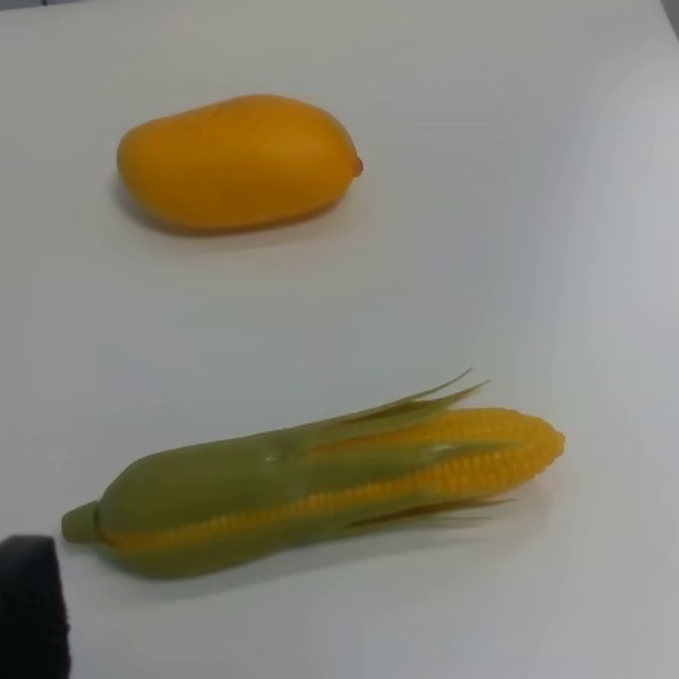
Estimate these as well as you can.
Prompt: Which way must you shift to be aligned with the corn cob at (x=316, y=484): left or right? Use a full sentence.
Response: To line up with the corn cob at (x=316, y=484), the gripper must shift left.

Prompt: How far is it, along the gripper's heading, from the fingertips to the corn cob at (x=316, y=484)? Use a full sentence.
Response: In the gripper's forward direction, the gap from the tips to the corn cob at (x=316, y=484) measures 22.1 centimetres.

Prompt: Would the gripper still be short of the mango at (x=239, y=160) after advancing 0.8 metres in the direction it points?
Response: Nope

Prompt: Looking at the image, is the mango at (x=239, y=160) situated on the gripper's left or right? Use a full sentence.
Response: To reach the mango at (x=239, y=160), the hand has to go left.

